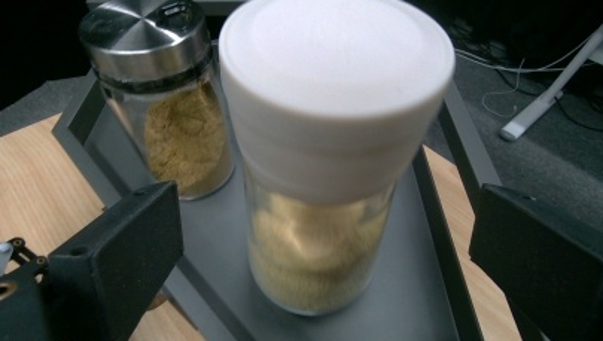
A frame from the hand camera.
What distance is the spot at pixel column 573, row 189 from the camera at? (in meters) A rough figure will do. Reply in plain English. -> I'd say 1.41 metres.
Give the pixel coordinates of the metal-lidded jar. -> column 171, row 119
